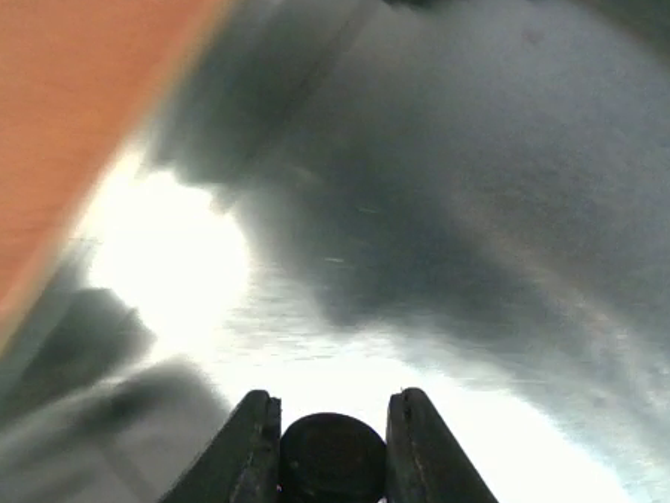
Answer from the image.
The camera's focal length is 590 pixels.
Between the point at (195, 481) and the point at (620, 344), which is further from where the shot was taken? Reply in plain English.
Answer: The farther one is the point at (620, 344).
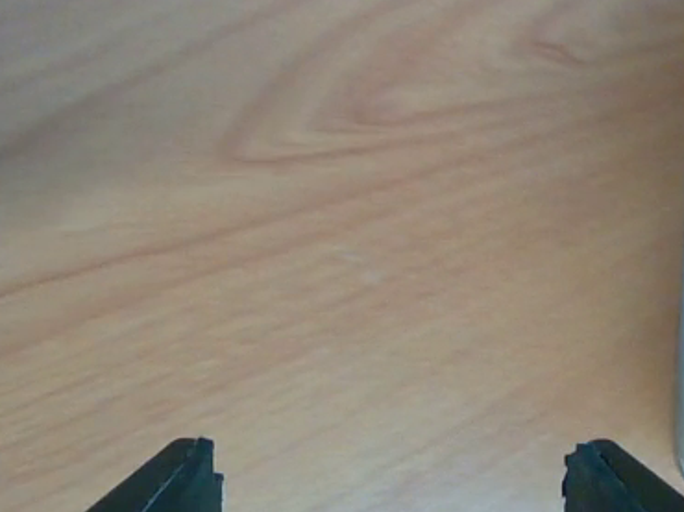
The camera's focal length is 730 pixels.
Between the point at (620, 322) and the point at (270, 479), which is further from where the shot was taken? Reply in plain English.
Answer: The farther one is the point at (620, 322).
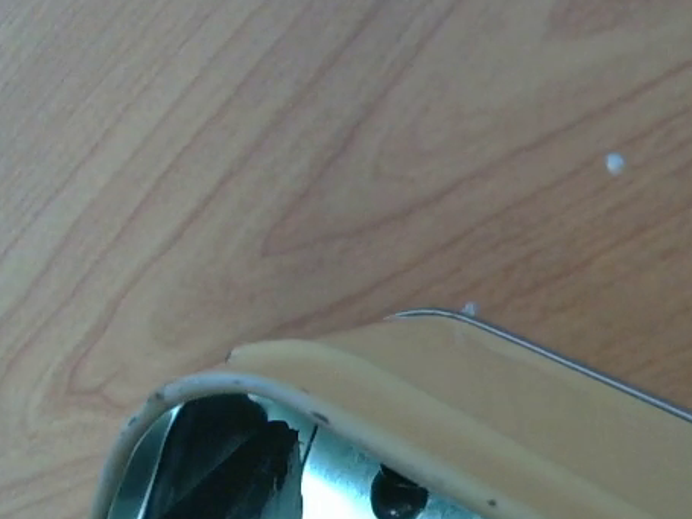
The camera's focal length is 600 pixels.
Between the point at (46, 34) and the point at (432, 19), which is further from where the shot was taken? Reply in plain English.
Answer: The farther one is the point at (46, 34).
